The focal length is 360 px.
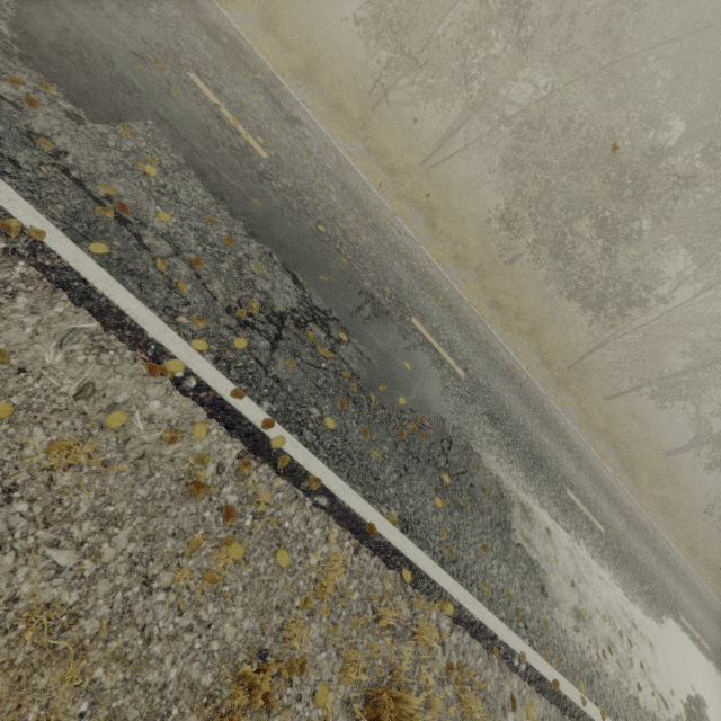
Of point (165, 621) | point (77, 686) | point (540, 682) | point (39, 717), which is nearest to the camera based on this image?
point (39, 717)

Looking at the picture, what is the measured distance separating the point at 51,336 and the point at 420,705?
4.38m

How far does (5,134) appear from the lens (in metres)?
2.97

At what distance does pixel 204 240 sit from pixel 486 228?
14827mm

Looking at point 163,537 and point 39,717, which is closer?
point 39,717

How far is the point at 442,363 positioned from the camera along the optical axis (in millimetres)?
6387

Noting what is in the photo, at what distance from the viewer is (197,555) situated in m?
2.63

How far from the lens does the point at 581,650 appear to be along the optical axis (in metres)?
5.16

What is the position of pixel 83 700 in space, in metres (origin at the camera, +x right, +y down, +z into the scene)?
(-1.49, 1.83, 1.94)

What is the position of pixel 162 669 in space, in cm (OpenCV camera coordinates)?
(-121, 189, 221)

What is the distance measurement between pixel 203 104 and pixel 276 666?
6.52 meters

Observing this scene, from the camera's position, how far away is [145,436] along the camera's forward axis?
2.76m

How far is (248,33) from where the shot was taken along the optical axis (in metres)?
8.41

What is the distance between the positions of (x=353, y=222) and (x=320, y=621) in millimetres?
6026

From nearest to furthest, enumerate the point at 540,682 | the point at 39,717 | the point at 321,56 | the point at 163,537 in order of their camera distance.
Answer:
1. the point at 39,717
2. the point at 163,537
3. the point at 540,682
4. the point at 321,56

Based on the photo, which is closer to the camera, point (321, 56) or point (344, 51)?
point (321, 56)

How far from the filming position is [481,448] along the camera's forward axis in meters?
5.88

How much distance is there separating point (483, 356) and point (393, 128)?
34.5ft

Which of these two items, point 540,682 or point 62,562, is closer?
point 62,562

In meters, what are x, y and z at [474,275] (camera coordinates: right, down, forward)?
(3.90, -2.90, 12.30)

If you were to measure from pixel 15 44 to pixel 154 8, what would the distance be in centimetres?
313

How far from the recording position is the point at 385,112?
550 inches

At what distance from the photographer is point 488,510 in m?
5.18
